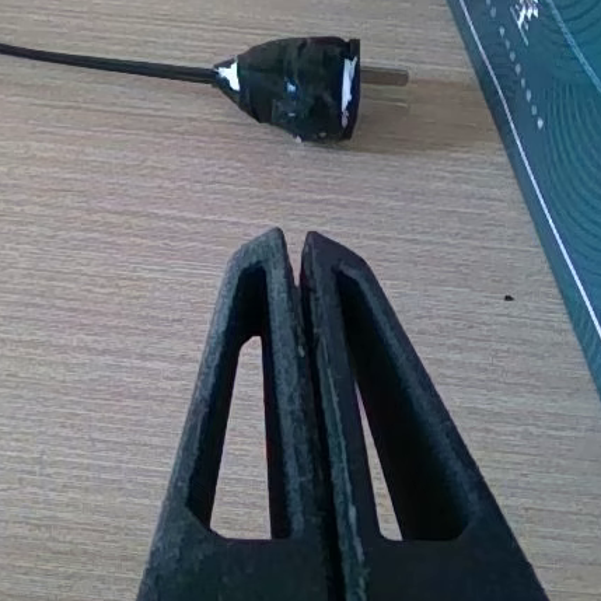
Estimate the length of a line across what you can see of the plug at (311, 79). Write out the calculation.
True size ~ 2.9 cm
Edges: (311, 37), (311, 140)
Size in the image = 140 - 37 = 103 px
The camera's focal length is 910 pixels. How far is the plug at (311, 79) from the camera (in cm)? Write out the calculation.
Depth = focal length * true size / size in the image = 910 * 2.9 / 103 = 25.6 cm
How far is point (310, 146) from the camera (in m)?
0.276
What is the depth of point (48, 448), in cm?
23.0
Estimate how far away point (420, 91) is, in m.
0.285
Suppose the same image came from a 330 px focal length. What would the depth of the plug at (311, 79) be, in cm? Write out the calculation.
Depth = focal length * true size / size in the image = 330 * 2.9 / 103 = 9.3 cm
